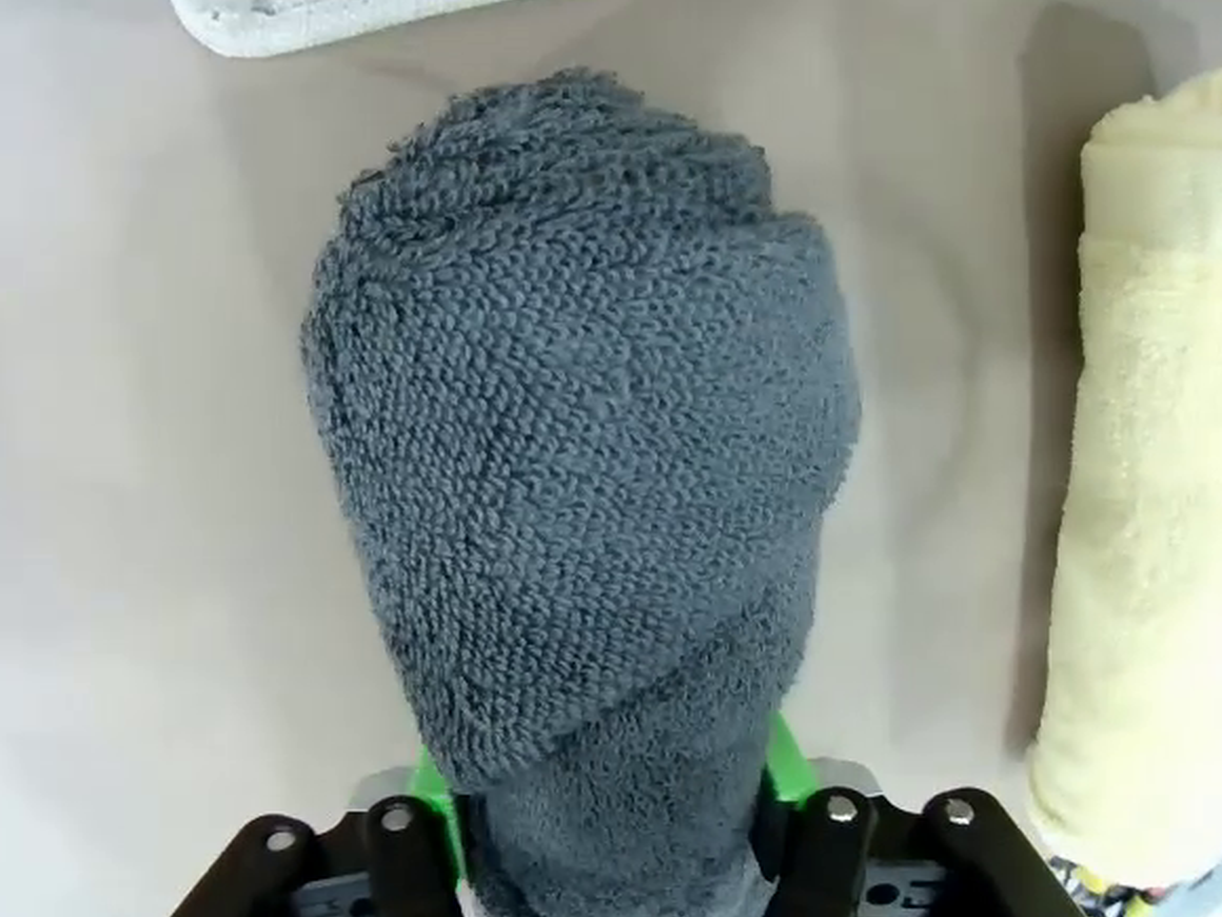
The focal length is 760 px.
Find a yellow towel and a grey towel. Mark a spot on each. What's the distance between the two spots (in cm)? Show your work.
Yellow towel: at (1155, 471), depth ≈ 13.3 cm
Grey towel: at (586, 494), depth ≈ 8.7 cm
Difference in the image plane ≈ 12.1 cm
Depth difference = 13.3 - 8.7 = 4.6 cm
Total distance = √(difference in the image plane² + depth difference²) = √(12.1² + 4.6²) = 12.9 cm
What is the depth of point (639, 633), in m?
0.094
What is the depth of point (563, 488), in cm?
8.7
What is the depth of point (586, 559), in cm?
9.0
